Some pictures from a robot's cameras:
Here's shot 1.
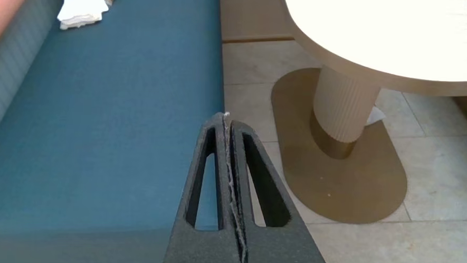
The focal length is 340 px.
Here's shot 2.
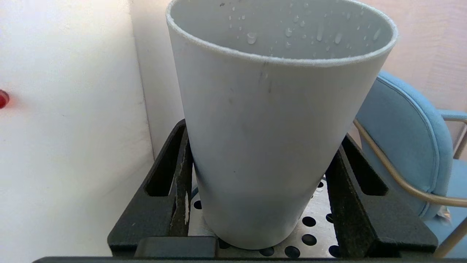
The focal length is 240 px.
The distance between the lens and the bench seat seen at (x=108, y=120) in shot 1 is 725 mm.
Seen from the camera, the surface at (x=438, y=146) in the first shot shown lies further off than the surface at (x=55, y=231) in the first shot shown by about 759 mm.
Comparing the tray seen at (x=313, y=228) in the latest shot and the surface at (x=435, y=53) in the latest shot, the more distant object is the surface at (x=435, y=53) in the latest shot.
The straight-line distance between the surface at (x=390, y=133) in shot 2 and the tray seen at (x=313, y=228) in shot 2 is 564 mm.
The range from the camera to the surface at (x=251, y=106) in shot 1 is 1421 mm.
